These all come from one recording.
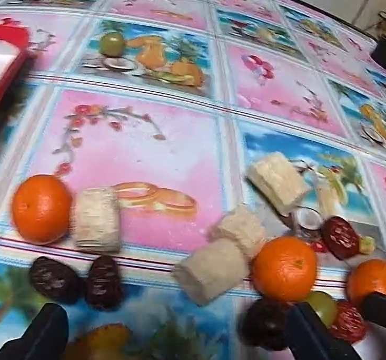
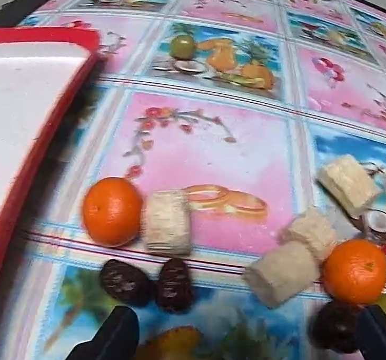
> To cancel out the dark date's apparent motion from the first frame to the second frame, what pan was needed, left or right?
Right.
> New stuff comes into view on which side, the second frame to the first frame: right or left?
Right.
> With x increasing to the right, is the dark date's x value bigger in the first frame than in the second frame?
No.
